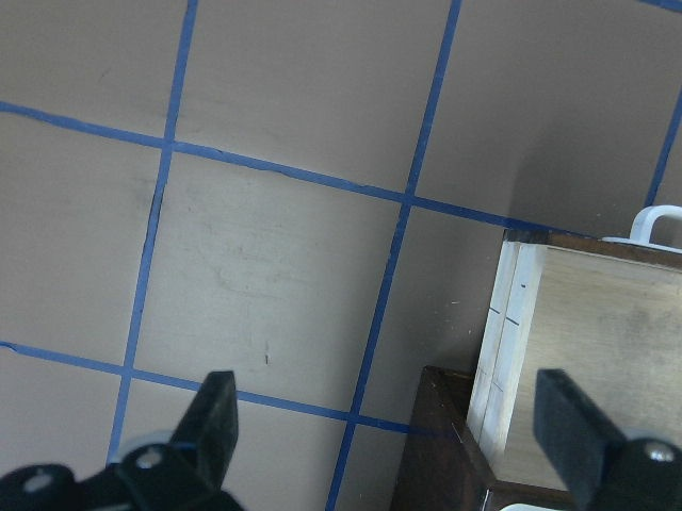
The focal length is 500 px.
(1) What's the camera depth reading for point 112,75?
a: 46.7 centimeters b: 68.4 centimeters
Solution: a
(2) How far is point 550,72 to point 80,362?
a: 54.8 centimeters b: 79.6 centimeters
Solution: a
(3) Estimate the true distance between point 69,372 and point 112,75.
a: 52.8 centimeters b: 93.5 centimeters c: 29.8 centimeters d: 16.9 centimeters
Solution: c
(4) I need to know if point 69,372 is closer than 90 centimeters to the camera.
a: Yes b: No
Solution: a
(5) Point 323,440 from point 141,30, distance?
a: 24.7 centimeters b: 44.3 centimeters
Solution: b
